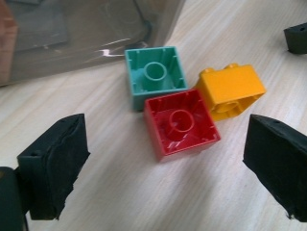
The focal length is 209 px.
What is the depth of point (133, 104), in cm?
12.6
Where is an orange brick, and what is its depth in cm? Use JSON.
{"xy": [230, 89], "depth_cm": 11.1}
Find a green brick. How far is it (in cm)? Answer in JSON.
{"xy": [156, 75], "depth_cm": 13.0}
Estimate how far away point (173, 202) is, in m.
0.11
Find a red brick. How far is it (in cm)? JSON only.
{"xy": [180, 123], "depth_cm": 11.7}
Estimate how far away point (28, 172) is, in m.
0.06
